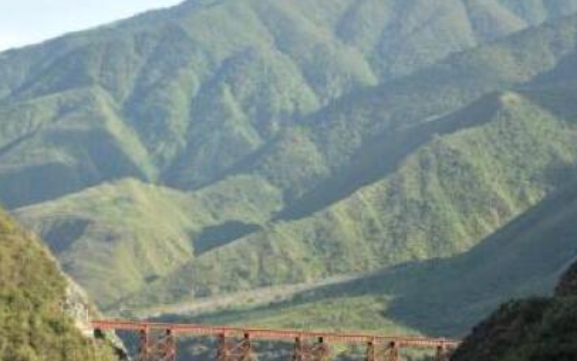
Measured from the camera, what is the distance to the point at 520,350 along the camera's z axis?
63.2 m

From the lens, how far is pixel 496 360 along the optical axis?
65.0m

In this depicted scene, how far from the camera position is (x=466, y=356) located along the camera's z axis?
229 feet

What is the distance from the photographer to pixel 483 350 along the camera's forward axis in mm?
67969
